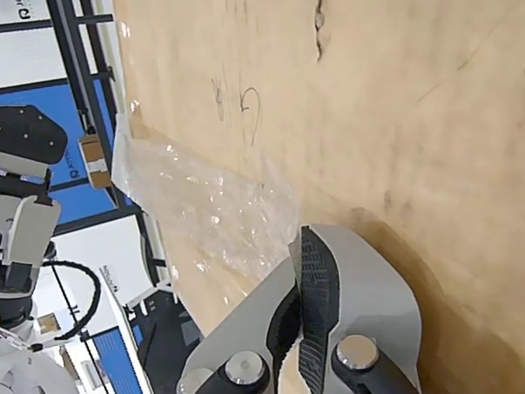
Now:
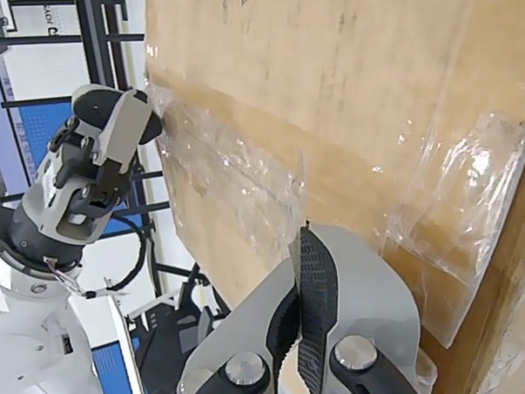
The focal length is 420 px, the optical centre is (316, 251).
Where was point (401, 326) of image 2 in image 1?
moved
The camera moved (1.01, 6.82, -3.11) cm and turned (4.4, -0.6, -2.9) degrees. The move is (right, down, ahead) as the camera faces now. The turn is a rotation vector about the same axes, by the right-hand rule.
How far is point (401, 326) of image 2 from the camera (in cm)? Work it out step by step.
In image 1: it moved, so can't triangulate
Estimated depth ≈ 9.4 cm
